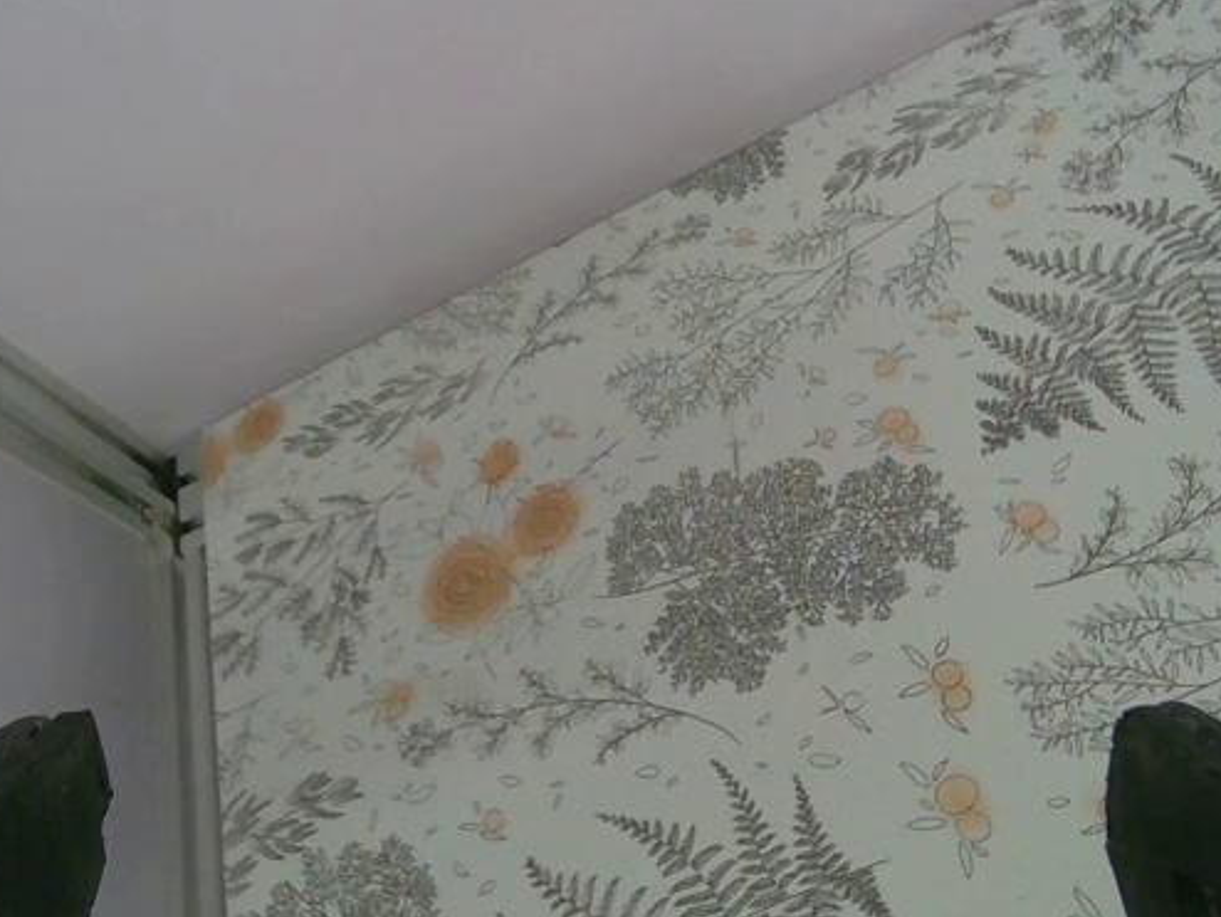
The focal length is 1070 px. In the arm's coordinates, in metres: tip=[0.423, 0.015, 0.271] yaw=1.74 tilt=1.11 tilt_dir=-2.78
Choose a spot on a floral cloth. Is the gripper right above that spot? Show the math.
Floral cloth: pixel (1066, 404)
Where the gripper would land: below the image
Gap right in the image ≈ 0.074 m
Gap up in the image ≈ 0.185 m
Image right, in the arm's axes = (cos(yaw), sin(yaw)) = (cos(1.74), sin(1.74)) = (-0.168, 0.986)
Image up, in the arm's axes = (-sin(yaw), cos(yaw)) = (-0.986, -0.168)
Move = gap right × image right + gap up × image up = 0.074 × (-0.168, 0.986) + 0.185 × (-0.986, -0.168) = (-0.195, 0.042) m
Goal = tip + move = (0.423, 0.015) + (-0.195, 0.042) = (0.228, 0.057) m
Length of the move = √((-0.195)² + 0.042²) = 0.199 m
Lined up (within 0.02 m)? 0.199 ≥ 0.02, so no
